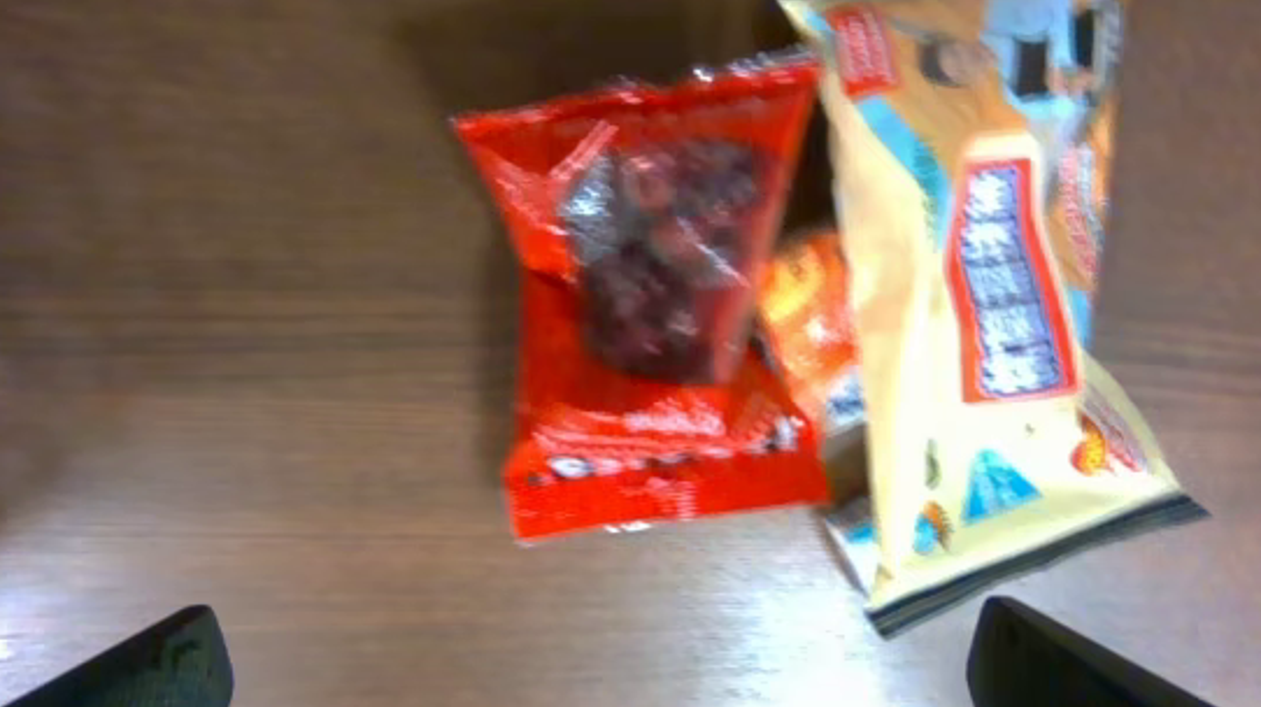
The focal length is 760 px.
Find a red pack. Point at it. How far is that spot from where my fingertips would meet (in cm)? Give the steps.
Where the fingertips would meet: pixel (597, 642), depth: about 9.5 cm
Red pack: pixel (636, 173), depth: about 23.1 cm
Forward = object depth - fingertip depth = 23.1 - 9.5 = 13.6 cm
Right of the fingertips: about 1.1 cm
Down from the fingertips: about -9.6 cm
Total distance = sqrt(forward^2 + right^2 + down^2) = sqrt(13.6^2 + 1.1^2 + (-9.6)^2) = 16.7 cm
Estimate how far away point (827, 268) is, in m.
0.265
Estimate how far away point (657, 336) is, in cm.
24.4
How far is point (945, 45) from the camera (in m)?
0.239
